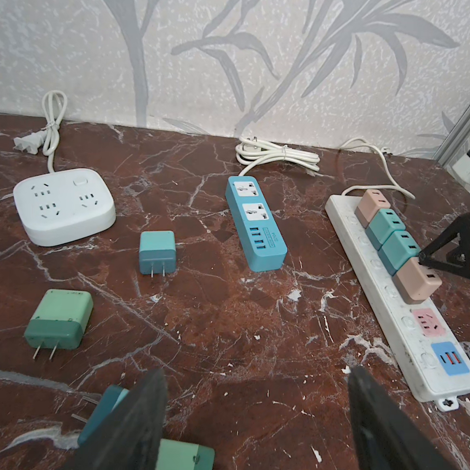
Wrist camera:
is the gripper right of the pink adapter at (417,282)
No

Tell me whether the pale green adapter at (186,456) is left or right of the end effector. Answer in a sentence.
Relative to my fingers, the pale green adapter at (186,456) is on my left.

In 3D, how far are the fingertips from the white power strip at (434,386)? Answer in a sentence.
The straight-line distance between the gripper tips and the white power strip at (434,386) is 295 mm.

What distance along the pointing axis separates the jaws from the pink adapter at (417,282)? Answer in a sentence.
Projected onto the approach axis, the distance from the fingertips to the pink adapter at (417,282) comes to 217 mm.

